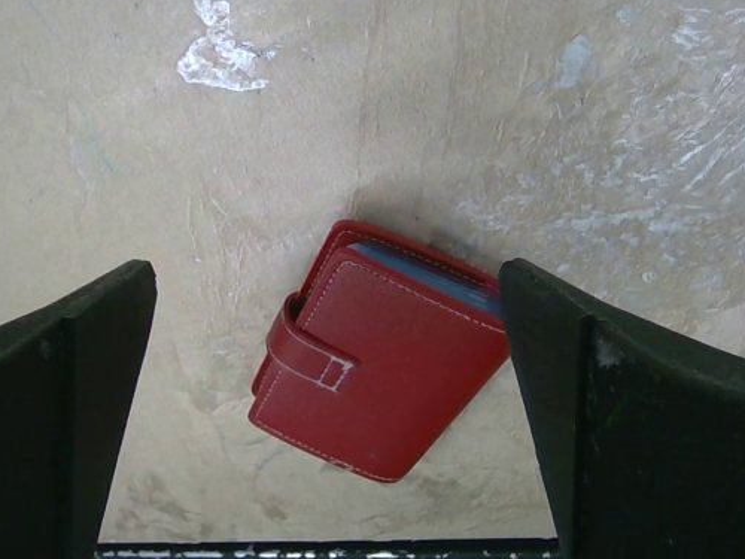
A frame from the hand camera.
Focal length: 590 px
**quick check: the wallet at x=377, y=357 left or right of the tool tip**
Right for the wallet at x=377, y=357.

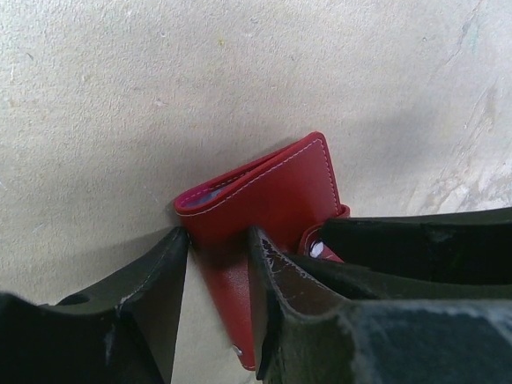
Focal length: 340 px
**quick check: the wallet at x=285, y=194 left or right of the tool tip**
Right for the wallet at x=285, y=194.

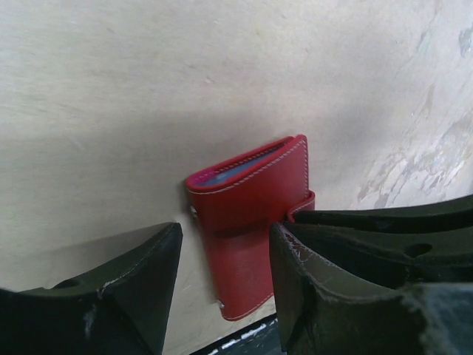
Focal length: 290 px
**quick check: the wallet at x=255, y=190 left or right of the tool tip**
Right for the wallet at x=255, y=190.

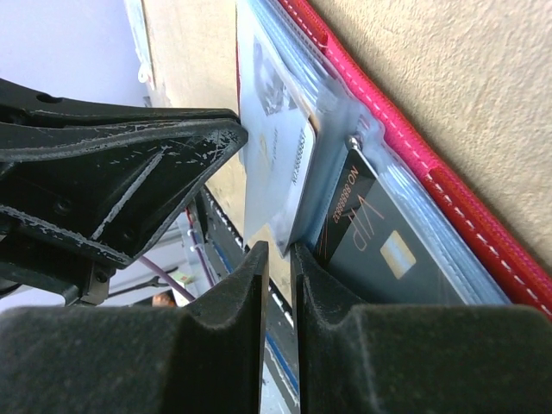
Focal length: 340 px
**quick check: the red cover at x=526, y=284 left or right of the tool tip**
Right for the red cover at x=526, y=284.

